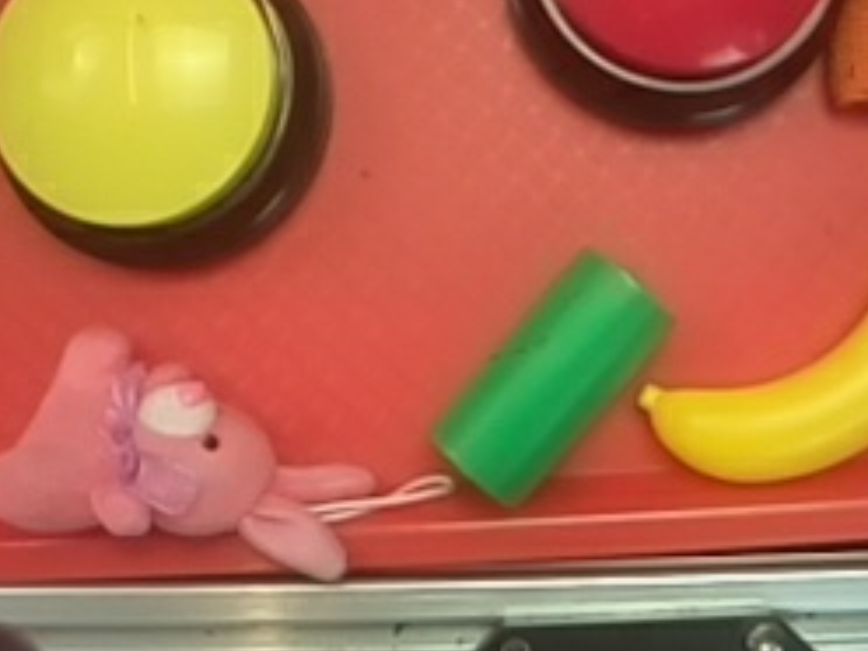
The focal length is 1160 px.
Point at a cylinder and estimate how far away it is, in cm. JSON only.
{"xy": [547, 376], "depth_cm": 27.1}
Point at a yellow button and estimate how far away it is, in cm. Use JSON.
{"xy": [141, 85], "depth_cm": 26.3}
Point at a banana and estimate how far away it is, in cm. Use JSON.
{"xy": [817, 376], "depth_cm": 28.3}
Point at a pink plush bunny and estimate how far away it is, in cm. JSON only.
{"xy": [155, 456], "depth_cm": 26.5}
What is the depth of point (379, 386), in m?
0.293
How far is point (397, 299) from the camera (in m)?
0.295
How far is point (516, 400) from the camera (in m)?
0.270
